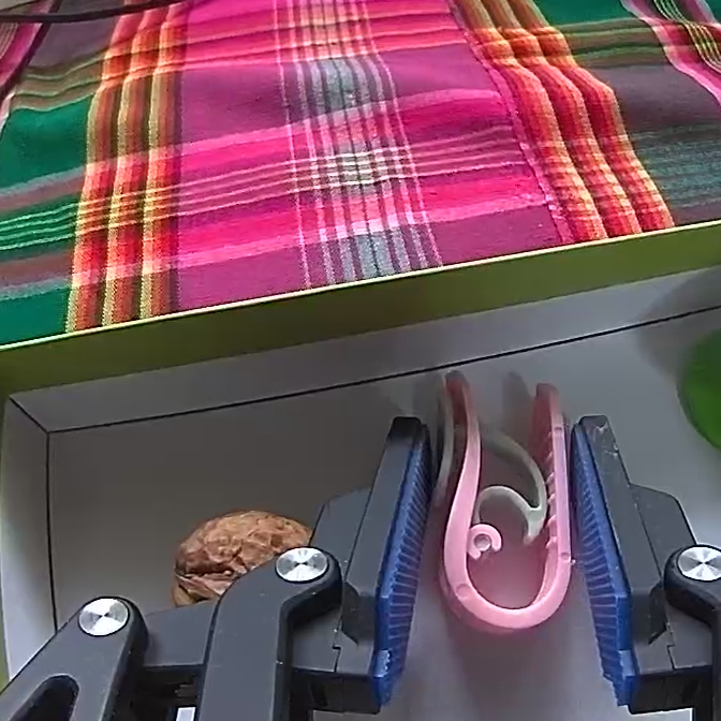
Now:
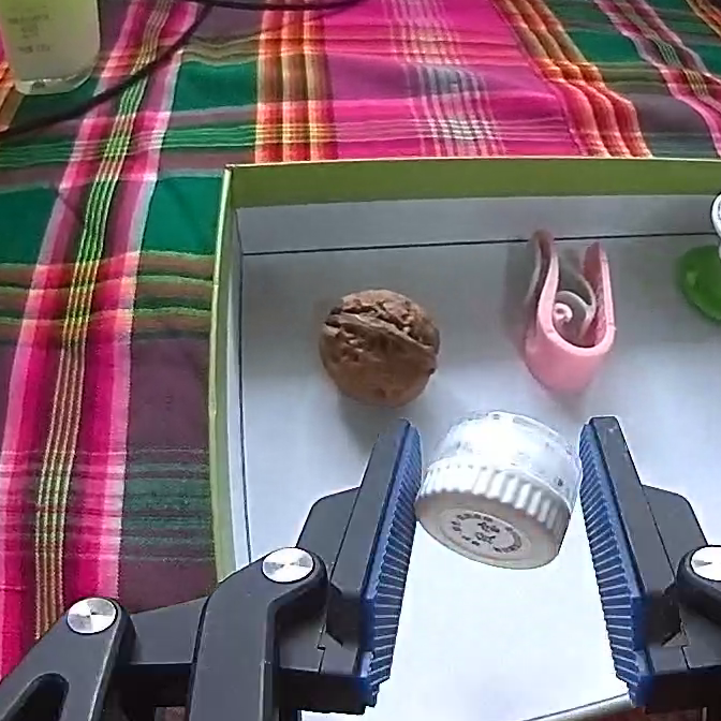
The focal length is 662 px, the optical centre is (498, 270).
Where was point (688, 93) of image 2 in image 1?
[692, 60]
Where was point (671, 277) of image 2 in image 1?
[674, 387]
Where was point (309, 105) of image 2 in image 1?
[150, 158]
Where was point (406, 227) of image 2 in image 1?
[249, 386]
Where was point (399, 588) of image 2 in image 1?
on the gripper
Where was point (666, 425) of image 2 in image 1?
hidden
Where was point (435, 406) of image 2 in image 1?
hidden
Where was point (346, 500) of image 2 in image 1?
on the gripper
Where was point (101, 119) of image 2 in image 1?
out of view
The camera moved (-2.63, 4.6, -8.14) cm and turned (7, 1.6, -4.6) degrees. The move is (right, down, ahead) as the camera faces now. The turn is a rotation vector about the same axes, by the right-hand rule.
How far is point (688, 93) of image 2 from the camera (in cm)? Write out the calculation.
Match in image 1: (692, 60)
Lens distortion: too large to triangulate
Estimated depth ≈ 31.7 cm
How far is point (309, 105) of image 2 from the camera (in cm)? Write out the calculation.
Match in image 1: (150, 158)
Lens distortion: too large to triangulate
Estimated depth ≈ 24.9 cm
